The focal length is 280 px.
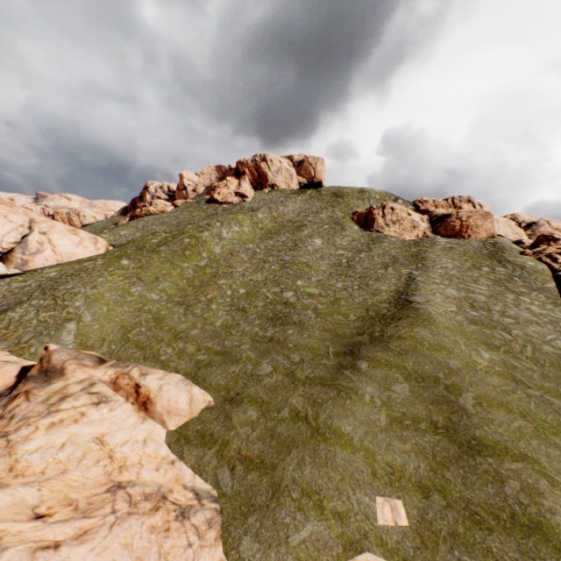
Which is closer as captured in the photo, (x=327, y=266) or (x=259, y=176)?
(x=327, y=266)

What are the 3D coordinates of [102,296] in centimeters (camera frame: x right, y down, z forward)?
(-1719, 156, 2703)

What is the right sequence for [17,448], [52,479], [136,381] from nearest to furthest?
[52,479] → [17,448] → [136,381]

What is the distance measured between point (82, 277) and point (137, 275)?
5082mm

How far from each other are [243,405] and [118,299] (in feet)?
61.2

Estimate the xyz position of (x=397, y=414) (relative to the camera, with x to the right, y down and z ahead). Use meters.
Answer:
(6.22, 7.11, 14.91)

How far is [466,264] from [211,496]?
36.8 m

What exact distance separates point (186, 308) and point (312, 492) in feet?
71.8

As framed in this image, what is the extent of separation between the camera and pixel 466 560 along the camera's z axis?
30.0 feet

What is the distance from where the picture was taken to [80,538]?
23.5 ft

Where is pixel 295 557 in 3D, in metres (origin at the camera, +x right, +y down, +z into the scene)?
(0.51, 9.18, 9.31)

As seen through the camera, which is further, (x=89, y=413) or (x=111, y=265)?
(x=111, y=265)

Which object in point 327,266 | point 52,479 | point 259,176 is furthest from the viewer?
point 259,176

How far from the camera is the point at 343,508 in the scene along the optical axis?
34.9 feet

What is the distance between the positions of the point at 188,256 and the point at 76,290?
14056 millimetres

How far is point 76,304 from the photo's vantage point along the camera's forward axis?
25203 mm

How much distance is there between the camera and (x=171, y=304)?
29453mm

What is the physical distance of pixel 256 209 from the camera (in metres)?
66.2

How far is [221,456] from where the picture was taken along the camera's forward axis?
13.1 metres

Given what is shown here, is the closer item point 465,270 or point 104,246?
point 465,270

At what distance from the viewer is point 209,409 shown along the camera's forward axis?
16297 millimetres

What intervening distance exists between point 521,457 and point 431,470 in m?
4.00

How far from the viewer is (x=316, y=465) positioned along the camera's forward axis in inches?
478
